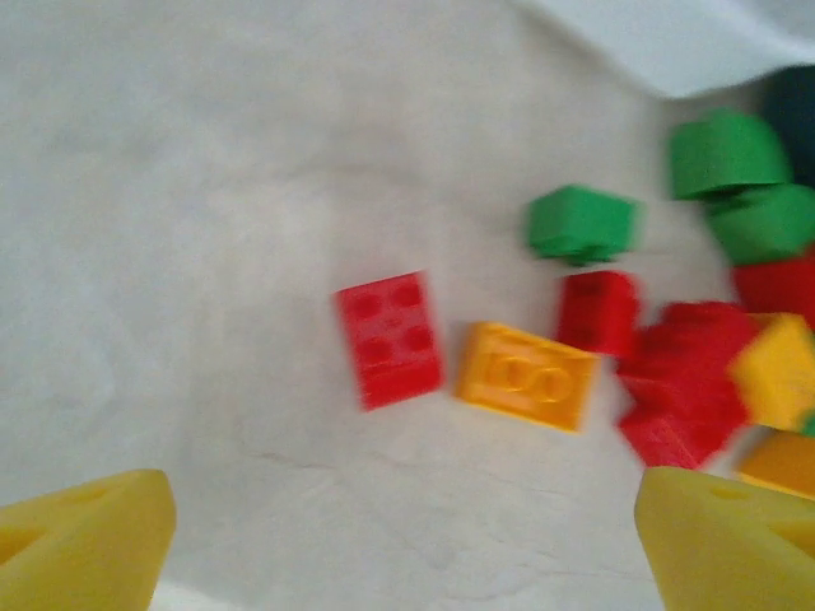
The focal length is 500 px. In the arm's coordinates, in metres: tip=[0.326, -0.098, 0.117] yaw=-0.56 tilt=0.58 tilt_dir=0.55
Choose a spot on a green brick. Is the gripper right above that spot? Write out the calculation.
Green brick: at (582, 223)
Where the gripper would land: (327, 415)
Error right in the image ≈ 0.088 m
Error up in the image ≈ 0.071 m
Image right, in the arm's axes = (cos(yaw), sin(yaw)) = (cos(-0.56), sin(-0.56)) = (0.847, -0.531)
Image up, in the arm's axes = (-sin(yaw), cos(yaw)) = (0.531, 0.847)
Move = error right · image right + error up · image up = 0.088 · (0.847, -0.531) + 0.071 · (0.531, 0.847) = (0.112, 0.013) m
Goal = tip + move = (0.326, -0.098) + (0.112, 0.013) = (0.438, -0.085) m
Distance to move = √(0.112² + 0.013²) = 0.113 m
Lined up (within 0.02 m)? 0.113 ≥ 0.02, so no
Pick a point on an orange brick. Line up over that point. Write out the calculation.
Orange brick: at (525, 374)
Where the gripper would land: (327, 415)
Error right in the image ≈ 0.071 m
Error up in the image ≈ 0.015 m
Image right, in the arm's axes = (cos(yaw), sin(yaw)) = (cos(-0.56), sin(-0.56)) = (0.847, -0.531)
Image up, in the arm's axes = (-sin(yaw), cos(yaw)) = (0.531, 0.847)
Move = error right · image right + error up · image up = 0.071 · (0.847, -0.531) + 0.015 · (0.531, 0.847) = (0.068, -0.025) m
Goal = tip + move = (0.326, -0.098) + (0.068, -0.025) = (0.394, -0.123) m
Distance to move = √(0.068² + (-0.025)²) = 0.072 m
Lined up already (within 0.02 m)? 0.072 ≥ 0.02, so no
